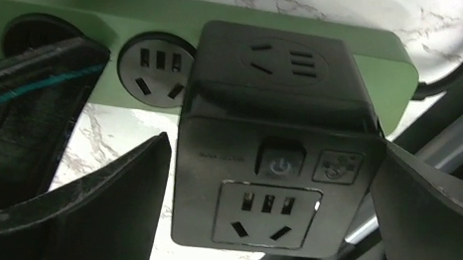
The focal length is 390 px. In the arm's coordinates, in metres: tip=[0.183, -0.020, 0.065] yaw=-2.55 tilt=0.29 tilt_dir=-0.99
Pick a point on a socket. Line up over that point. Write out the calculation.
Socket: pixel (84, 9)
Going straight down, the gripper lands at: (266, 143)
Offset right in the image ≈ -0.069 m
Offset up in the image ≈ 0.044 m
Image right, in the arm's axes = (cos(yaw), sin(yaw)) = (cos(-2.55), sin(-2.55)) = (-0.830, -0.558)
Image up, in the arm's axes = (-sin(yaw), cos(yaw)) = (0.558, -0.830)
Move = offset right × image right + offset up × image up = -0.069 × (-0.830, -0.558) + 0.044 × (0.558, -0.830) = (0.082, 0.002) m
Goal = tip + move = (0.183, -0.020) + (0.082, 0.002) = (0.265, -0.018) m
Length of the move = √(0.082² + 0.002²) = 0.082 m
Already lined up (within 0.02 m)? 0.082 ≥ 0.02, so no
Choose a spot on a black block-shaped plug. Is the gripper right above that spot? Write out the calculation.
Black block-shaped plug: pixel (271, 138)
Going straight down, the gripper lands at: (266, 143)
Offset right in the image ≈ 0.001 m
Offset up in the image ≈ 0.029 m
Image right, in the arm's axes = (cos(yaw), sin(yaw)) = (cos(-2.55), sin(-2.55)) = (-0.830, -0.558)
Image up, in the arm's axes = (-sin(yaw), cos(yaw)) = (0.558, -0.830)
Move = offset right × image right + offset up × image up = 0.001 × (-0.830, -0.558) + 0.029 × (0.558, -0.830) = (0.015, -0.025) m
Goal = tip + move = (0.183, -0.020) + (0.015, -0.025) = (0.198, -0.045) m
Length of the move = √(0.015² + (-0.025)²) = 0.029 m
Lined up (within 0.02 m)? 0.029 ≥ 0.02, so no
